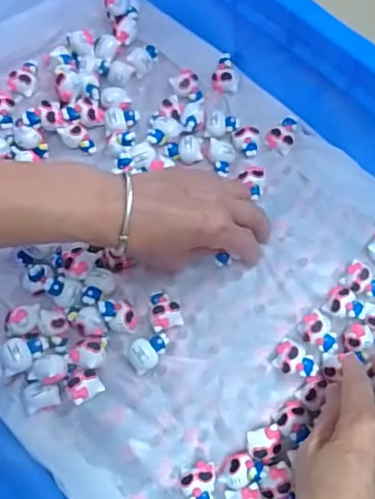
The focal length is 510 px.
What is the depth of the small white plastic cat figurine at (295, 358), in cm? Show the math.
Opposite edges: (278, 343), (314, 375)
Real span ≈ 3.8 cm
Span in the image = √((314 − 278)² + (375 − 343)²) = 48 px
Distance from the camera = focal length × real span / span in the image = 510 × 3.8 / 48 = 40.4 cm
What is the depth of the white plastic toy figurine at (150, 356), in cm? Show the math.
Opposite edges: (129, 362), (169, 338)
Real span ≈ 3.7 cm
Span in the image = √((169 − 129)² + (362 − 338)²) = 47 px
Distance from the camera = focal length × real span / span in the image = 510 × 3.7 / 47 = 40.1 cm
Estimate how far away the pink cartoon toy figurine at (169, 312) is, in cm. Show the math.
Opposite edges: (159, 292), (159, 332)
Real span ≈ 3.2 cm
Span in the image = 332 − 292 = 40 px
Distance from the camera = focal length × real span / span in the image = 510 × 3.2 / 40 = 40.8 cm
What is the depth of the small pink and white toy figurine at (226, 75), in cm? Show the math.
Opposite edges: (225, 53), (225, 93)
Real span ≈ 3.8 cm
Span in the image = 93 − 53 = 40 px
Distance from the camera = focal length × real span / span in the image = 510 × 3.8 / 40 = 48.5 cm
